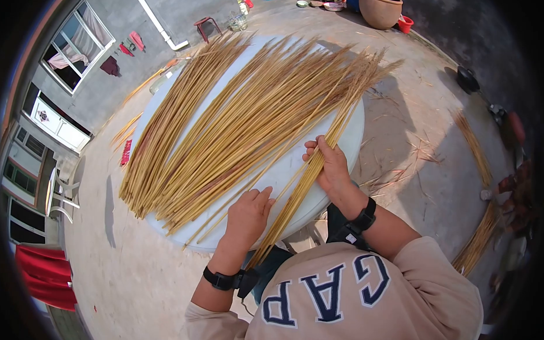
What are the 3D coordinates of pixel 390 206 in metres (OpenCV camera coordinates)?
(0.711, 0.221, 0.891)

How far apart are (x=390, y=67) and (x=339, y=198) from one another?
20.96 inches

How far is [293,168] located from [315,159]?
0.207 feet

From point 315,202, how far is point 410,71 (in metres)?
2.109

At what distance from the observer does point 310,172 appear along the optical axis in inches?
14.37

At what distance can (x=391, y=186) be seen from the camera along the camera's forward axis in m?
0.972

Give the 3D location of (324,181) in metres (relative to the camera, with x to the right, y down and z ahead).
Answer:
(0.107, 0.023, 0.356)

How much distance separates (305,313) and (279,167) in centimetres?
31.3

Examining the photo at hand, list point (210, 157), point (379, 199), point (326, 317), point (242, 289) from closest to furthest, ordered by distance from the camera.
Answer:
point (326, 317)
point (242, 289)
point (210, 157)
point (379, 199)

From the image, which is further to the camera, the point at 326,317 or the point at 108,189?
the point at 108,189

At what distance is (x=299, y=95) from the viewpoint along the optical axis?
0.456 metres

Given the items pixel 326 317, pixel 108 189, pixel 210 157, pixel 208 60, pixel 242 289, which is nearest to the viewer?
pixel 326 317

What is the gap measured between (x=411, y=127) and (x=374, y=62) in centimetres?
106.9

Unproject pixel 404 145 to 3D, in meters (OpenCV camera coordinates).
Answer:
(0.976, -0.173, 1.049)

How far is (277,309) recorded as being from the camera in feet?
0.732

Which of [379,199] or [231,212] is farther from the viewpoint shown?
[379,199]

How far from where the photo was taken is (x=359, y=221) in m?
0.315

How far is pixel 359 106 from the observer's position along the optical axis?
0.430m

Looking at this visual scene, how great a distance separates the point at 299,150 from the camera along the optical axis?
1.390 ft

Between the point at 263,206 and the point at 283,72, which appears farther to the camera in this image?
the point at 283,72

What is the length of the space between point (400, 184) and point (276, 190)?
1025 mm

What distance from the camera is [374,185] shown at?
98.4cm

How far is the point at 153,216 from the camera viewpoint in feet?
1.431
